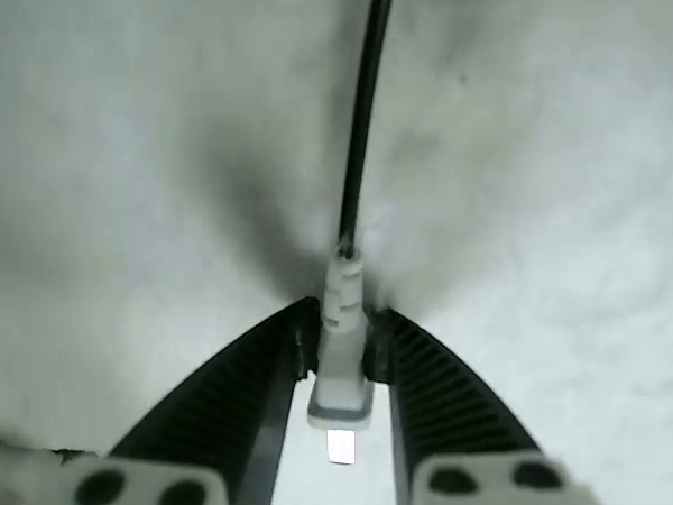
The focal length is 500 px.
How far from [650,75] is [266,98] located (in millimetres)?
65

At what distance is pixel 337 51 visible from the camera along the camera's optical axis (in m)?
0.09

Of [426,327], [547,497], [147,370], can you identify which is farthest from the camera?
[147,370]

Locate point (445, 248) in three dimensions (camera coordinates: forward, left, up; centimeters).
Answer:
(10.5, -2.3, 0.1)

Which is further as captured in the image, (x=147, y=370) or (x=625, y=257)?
(x=147, y=370)

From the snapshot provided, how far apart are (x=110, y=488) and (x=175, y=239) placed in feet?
0.18

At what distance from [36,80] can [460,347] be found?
10.6 cm

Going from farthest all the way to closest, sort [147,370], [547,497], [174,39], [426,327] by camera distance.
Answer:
[147,370]
[426,327]
[174,39]
[547,497]

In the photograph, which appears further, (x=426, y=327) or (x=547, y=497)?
(x=426, y=327)

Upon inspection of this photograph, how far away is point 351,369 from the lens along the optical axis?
0.12 metres

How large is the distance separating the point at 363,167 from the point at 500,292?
4.0 cm

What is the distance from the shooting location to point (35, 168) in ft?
0.37

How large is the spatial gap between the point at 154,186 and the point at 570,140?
8.3 cm

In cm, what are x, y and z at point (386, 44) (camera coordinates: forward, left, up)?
(8.5, -0.8, 3.5)

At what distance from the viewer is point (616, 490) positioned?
0.444ft

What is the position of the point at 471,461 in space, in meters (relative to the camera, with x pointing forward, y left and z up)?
(0.078, -0.021, -0.033)

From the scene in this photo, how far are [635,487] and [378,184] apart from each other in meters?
0.11

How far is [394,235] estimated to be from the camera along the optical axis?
0.11 metres

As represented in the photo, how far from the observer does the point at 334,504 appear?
0.16 meters

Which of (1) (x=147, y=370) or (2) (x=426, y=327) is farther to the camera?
(1) (x=147, y=370)

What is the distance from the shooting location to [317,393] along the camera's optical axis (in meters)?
0.12

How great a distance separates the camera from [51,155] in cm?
11.0

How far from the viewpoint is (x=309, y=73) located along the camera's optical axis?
0.09 m
